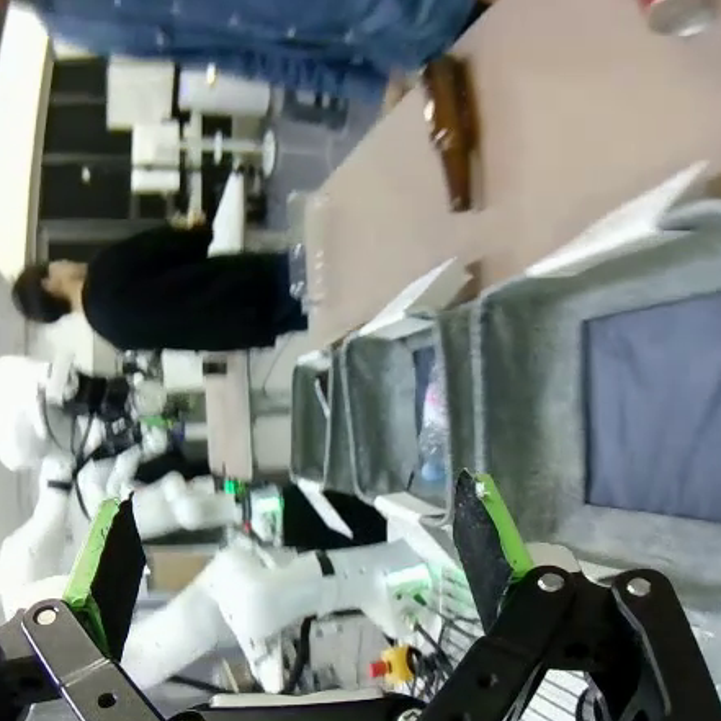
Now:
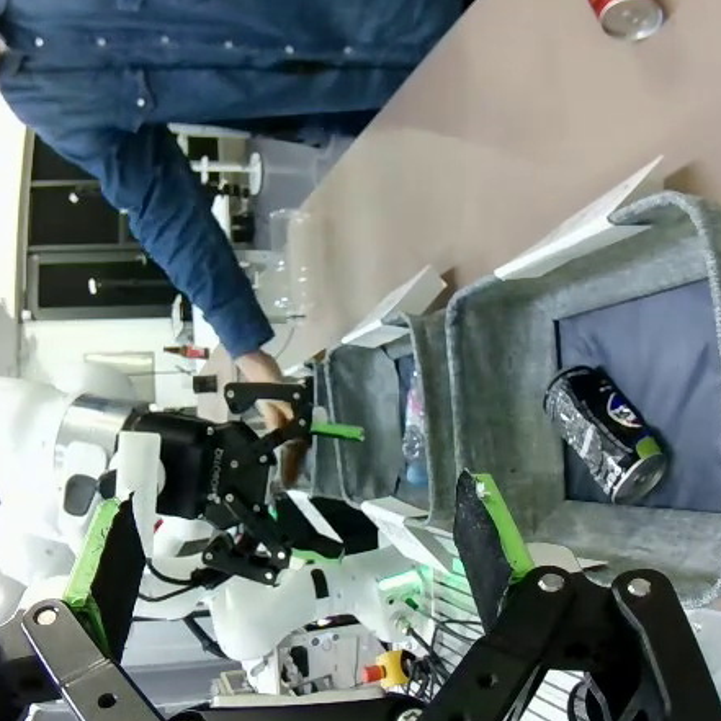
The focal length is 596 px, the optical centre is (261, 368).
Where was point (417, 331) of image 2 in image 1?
[443, 326]
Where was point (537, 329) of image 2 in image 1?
[565, 329]
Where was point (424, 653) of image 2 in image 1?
[430, 649]
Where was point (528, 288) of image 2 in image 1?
[559, 287]
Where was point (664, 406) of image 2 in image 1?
[691, 415]
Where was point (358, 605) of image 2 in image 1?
[366, 599]
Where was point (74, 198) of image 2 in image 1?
[86, 174]
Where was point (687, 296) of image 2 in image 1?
out of view
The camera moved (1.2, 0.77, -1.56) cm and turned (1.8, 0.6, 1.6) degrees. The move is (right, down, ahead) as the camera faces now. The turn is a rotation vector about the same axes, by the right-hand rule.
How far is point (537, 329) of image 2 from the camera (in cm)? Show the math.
In image 1: (565, 329)
Lens distortion: too large to triangulate
Estimated depth ≈ 47.7 cm
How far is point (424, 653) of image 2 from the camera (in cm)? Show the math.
In image 1: (430, 649)
Lens distortion: too large to triangulate
Estimated depth ≈ 93.4 cm
